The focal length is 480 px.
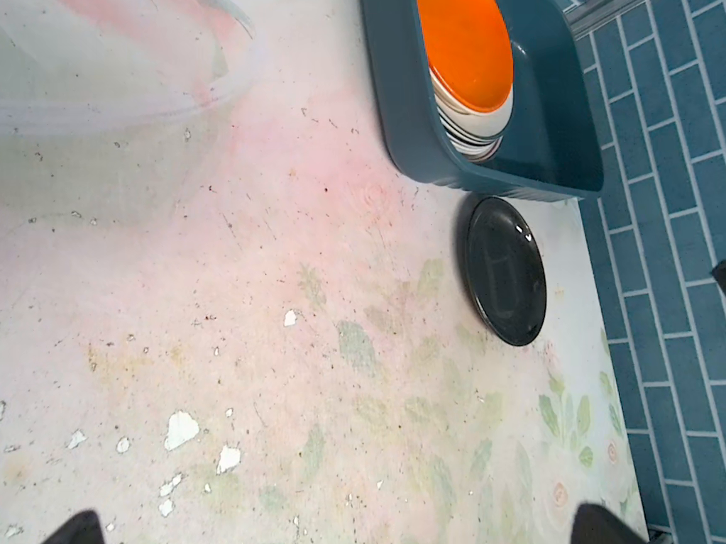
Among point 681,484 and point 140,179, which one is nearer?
point 140,179

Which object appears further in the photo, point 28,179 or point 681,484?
point 681,484

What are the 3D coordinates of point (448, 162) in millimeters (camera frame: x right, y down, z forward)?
(70, -84, 398)

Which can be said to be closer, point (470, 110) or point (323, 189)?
point (323, 189)

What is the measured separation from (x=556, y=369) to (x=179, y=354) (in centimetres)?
46.1

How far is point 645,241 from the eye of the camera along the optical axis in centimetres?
73.6

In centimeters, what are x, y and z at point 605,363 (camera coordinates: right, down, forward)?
(33.2, 11.8, 68.5)

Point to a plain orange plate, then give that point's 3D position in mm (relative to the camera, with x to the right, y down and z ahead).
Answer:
[461,30], at (93, -217, 458)

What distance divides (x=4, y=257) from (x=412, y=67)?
310 millimetres

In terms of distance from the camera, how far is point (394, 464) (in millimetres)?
382

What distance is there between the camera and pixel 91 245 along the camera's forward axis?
10.10 inches

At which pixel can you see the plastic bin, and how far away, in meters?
(550, 112), 0.644 meters

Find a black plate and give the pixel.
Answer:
(505,281)

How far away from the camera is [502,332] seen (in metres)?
0.497

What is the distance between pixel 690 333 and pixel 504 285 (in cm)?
35.4

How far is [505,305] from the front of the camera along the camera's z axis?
523 millimetres

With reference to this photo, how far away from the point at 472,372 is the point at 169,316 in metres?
0.300

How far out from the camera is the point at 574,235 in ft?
2.293

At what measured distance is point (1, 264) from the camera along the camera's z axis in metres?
0.227

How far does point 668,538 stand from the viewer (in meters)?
0.708
